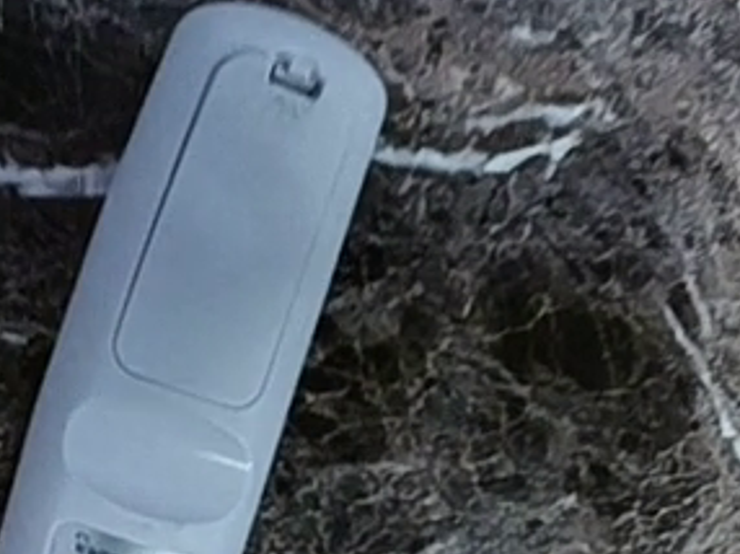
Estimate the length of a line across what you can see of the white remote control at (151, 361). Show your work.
True size ≈ 4.3 cm
Endpoints: (60, 333), (287, 404)
Size in the image = √((287 − 60)² + (404 − 333)²) = 238 px
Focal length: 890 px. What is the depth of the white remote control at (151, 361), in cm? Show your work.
Depth = focal length × true size / size in the image = 890 × 4.3 / 238 = 16.1 cm
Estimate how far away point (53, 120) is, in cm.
16.1
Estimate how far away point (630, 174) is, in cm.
21.2
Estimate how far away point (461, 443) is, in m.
0.192
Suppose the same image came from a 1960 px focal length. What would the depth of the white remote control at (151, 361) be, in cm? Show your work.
Depth = focal length × true size / size in the image = 1960 × 4.3 / 238 = 35.4 cm
